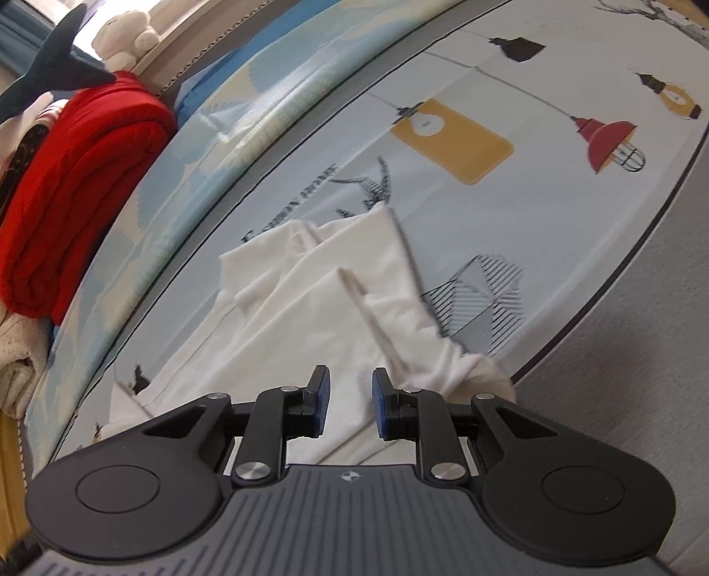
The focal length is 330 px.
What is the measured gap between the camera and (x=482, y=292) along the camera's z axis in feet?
0.694

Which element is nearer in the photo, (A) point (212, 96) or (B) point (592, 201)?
(B) point (592, 201)

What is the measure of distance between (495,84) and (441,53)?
0.315ft

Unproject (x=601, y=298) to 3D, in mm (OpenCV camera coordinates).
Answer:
(164, 0, 171)

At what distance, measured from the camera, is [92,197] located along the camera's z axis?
476 millimetres

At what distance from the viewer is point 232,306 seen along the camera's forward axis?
0.303 meters

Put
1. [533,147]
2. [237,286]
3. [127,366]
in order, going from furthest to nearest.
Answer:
[127,366]
[237,286]
[533,147]

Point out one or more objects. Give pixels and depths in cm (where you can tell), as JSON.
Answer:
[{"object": "folded red blanket", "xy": [84, 186], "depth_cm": 44.6}, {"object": "printed bedsheet", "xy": [553, 248], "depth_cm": 19.6}, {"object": "white garment", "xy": [310, 301]}]

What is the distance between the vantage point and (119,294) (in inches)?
16.89

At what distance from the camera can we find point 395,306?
0.195 m

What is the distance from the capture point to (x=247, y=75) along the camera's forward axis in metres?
0.465

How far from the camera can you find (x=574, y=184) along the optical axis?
7.83 inches

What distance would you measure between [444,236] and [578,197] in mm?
112

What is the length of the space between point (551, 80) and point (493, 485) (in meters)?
0.354

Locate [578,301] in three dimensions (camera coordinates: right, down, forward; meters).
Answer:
(0.148, 0.003, 0.178)

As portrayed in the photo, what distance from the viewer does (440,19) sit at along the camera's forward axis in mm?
330

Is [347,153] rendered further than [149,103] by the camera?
No

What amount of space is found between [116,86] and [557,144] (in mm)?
814
